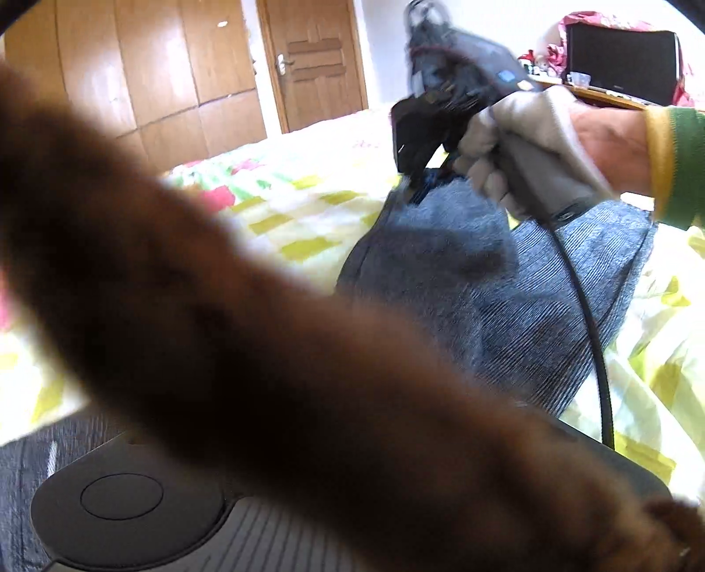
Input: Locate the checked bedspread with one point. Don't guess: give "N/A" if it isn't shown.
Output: column 299, row 211
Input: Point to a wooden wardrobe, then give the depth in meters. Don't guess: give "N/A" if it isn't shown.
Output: column 154, row 65, 1.4 m
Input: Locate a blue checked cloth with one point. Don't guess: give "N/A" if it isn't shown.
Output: N/A
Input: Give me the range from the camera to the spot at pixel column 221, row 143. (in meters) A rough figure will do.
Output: approx. 1.9 m
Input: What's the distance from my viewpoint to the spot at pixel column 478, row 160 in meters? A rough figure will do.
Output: approx. 0.2 m
